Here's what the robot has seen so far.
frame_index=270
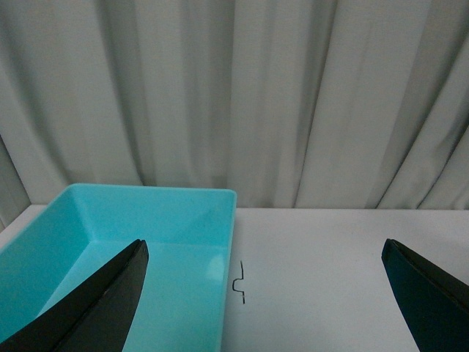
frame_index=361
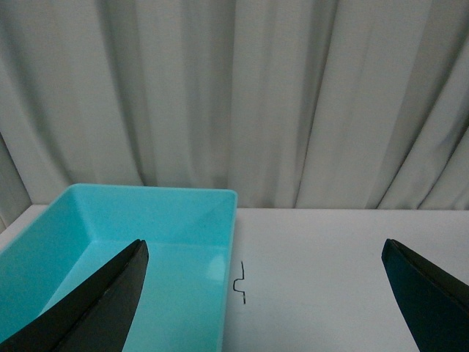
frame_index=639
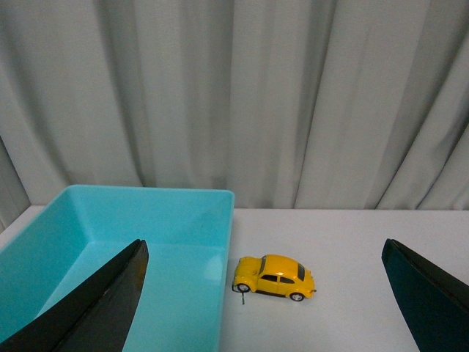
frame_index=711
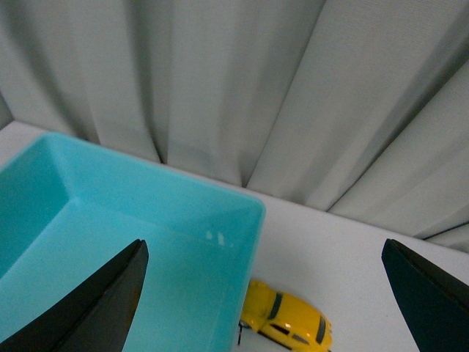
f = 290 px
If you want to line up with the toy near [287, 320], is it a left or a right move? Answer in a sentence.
The answer is right.
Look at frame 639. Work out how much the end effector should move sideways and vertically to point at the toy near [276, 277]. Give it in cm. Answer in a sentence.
Shift it 4.4 centimetres to the right and 22.2 centimetres down.
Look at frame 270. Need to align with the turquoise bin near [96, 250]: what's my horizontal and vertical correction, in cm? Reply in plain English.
Needs 22.1 centimetres to the left and 24.8 centimetres down to point at the turquoise bin near [96, 250].
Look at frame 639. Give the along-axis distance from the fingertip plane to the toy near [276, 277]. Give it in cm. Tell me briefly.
Around 18.1 centimetres to go.
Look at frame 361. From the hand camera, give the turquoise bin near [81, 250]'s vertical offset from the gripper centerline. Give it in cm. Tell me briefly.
Estimate: 24.4 centimetres down.
